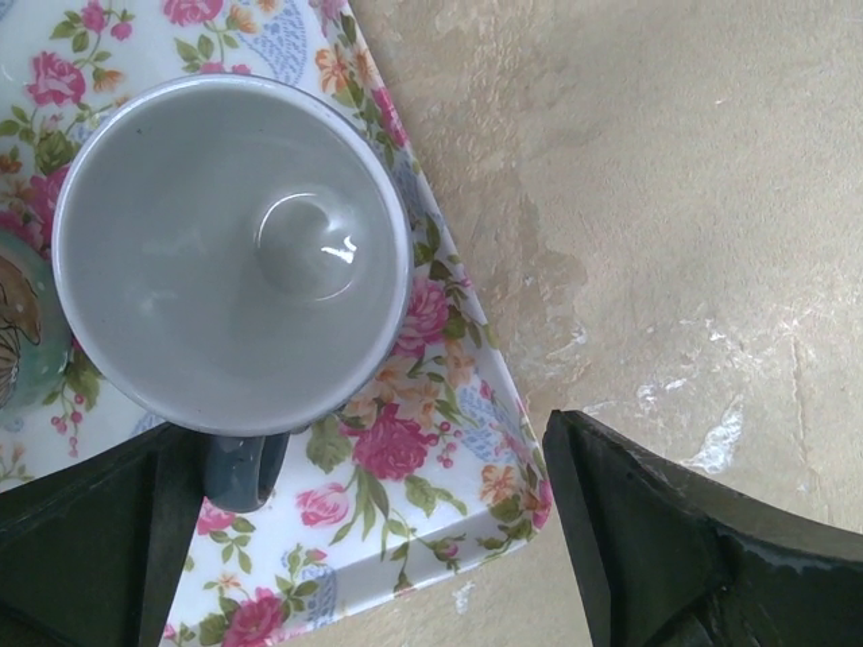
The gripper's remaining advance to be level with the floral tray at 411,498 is 0.5 in.
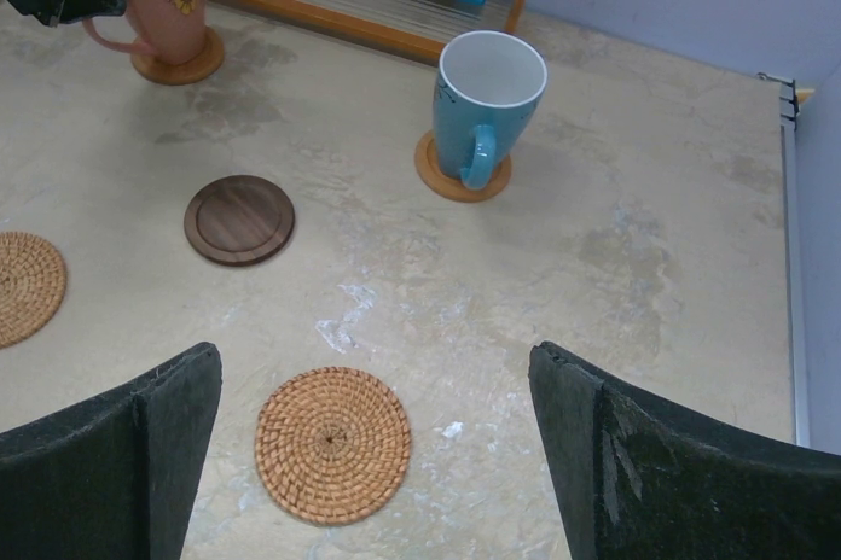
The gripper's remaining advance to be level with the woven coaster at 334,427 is 3.0 in.
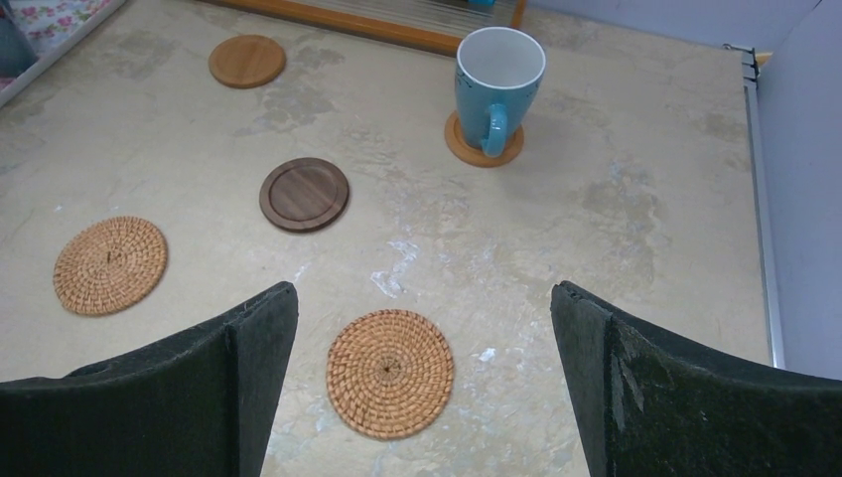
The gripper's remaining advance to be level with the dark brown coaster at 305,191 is 9.3 in.
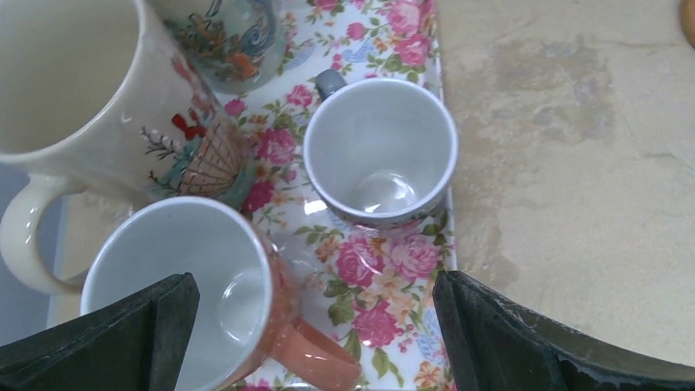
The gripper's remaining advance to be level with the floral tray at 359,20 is 9.2 in.
